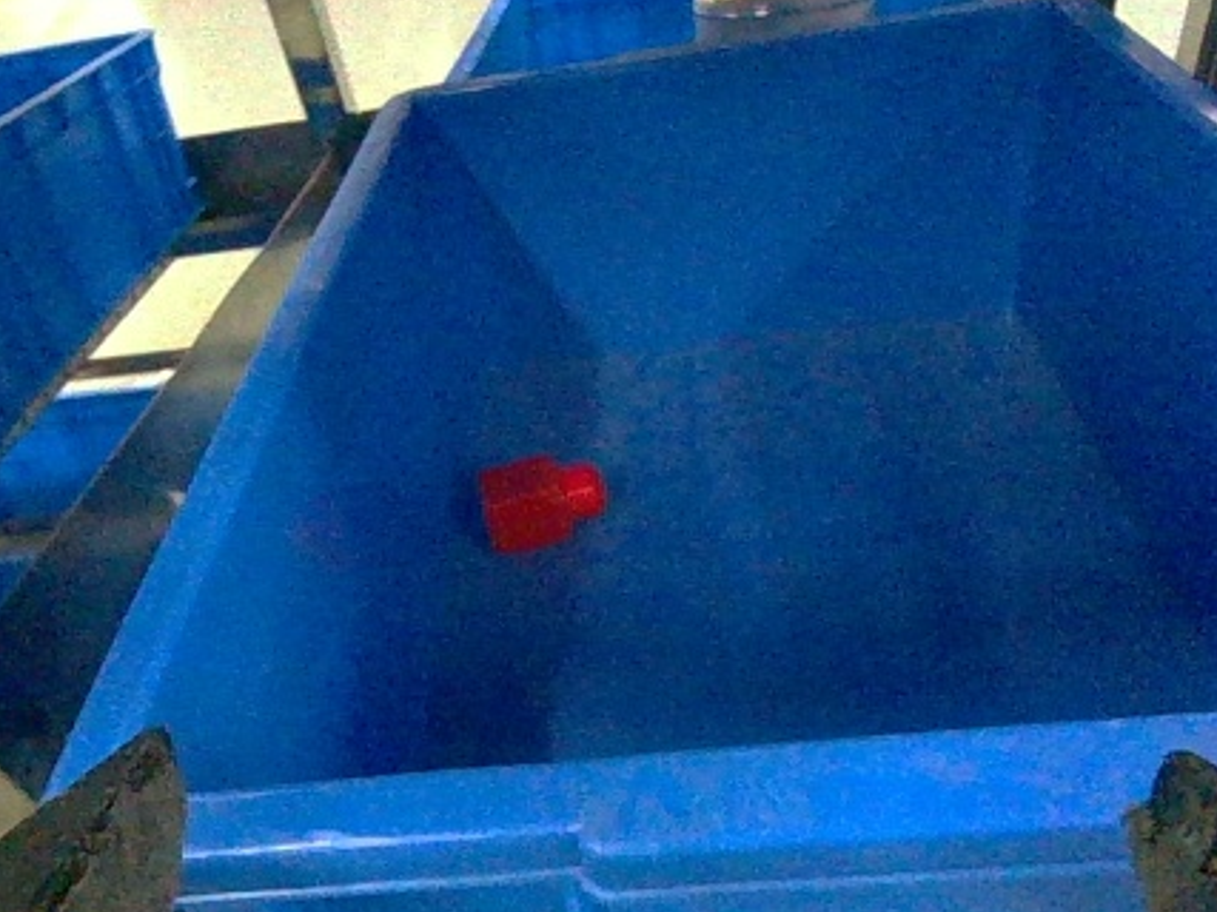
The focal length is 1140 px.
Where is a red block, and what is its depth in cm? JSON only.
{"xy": [542, 505], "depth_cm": 54.9}
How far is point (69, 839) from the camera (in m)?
0.081
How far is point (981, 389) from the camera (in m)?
0.605
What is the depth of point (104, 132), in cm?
91.8
